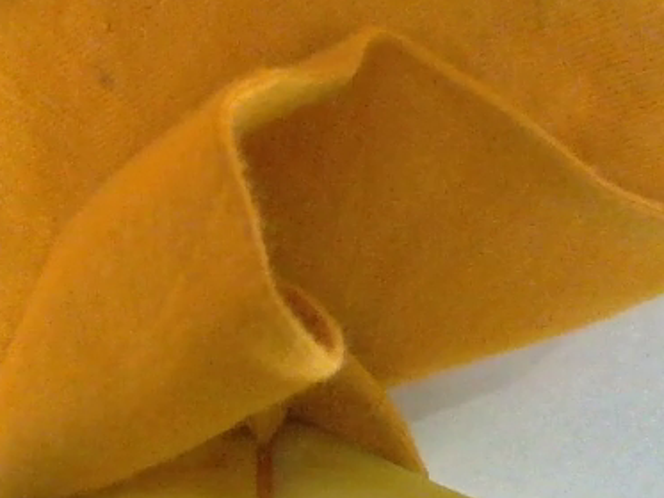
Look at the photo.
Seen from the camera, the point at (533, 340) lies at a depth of 9.3cm.
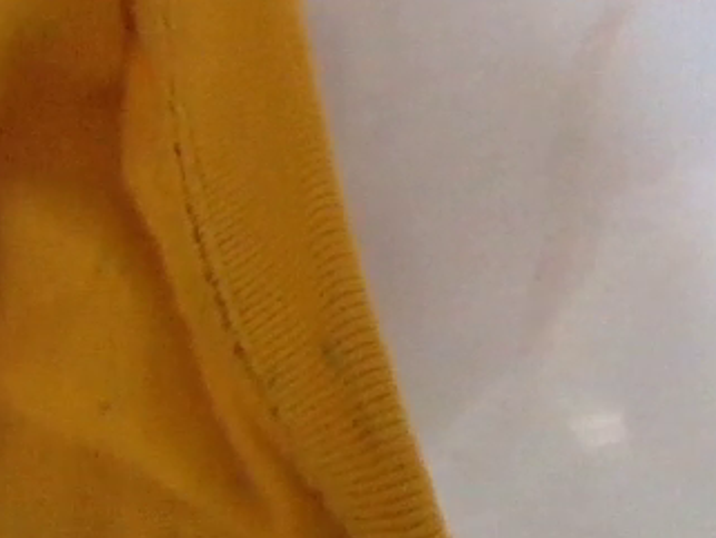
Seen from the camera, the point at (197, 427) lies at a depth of 12.3cm.
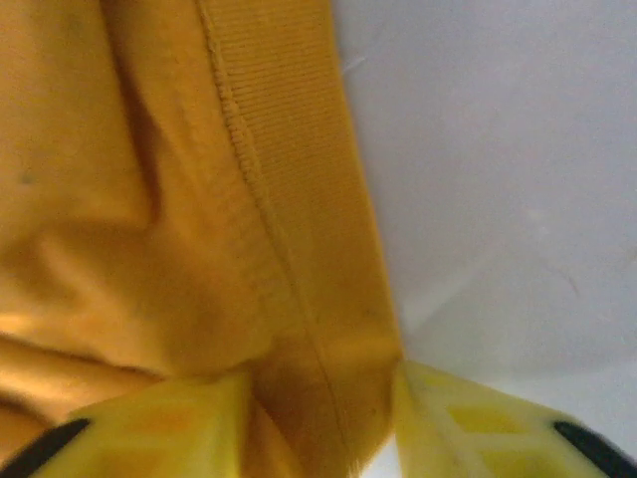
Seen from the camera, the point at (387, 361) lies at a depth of 9.2cm.
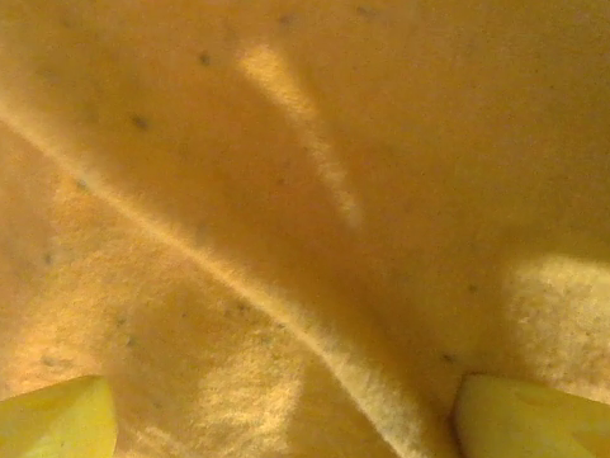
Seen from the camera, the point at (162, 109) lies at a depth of 7.9cm.
